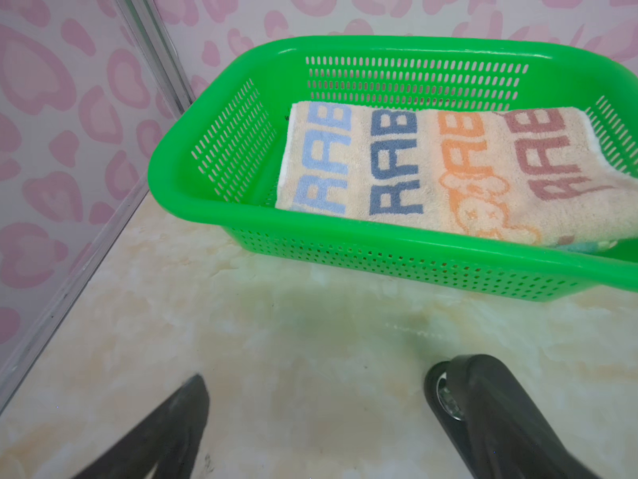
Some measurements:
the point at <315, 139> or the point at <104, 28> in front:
The point at <315, 139>
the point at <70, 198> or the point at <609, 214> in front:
The point at <609, 214>
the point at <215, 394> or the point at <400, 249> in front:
The point at <400, 249>
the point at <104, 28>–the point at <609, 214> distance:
55.9 cm
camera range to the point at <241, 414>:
19.4 cm
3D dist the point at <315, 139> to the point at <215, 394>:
21.3 cm
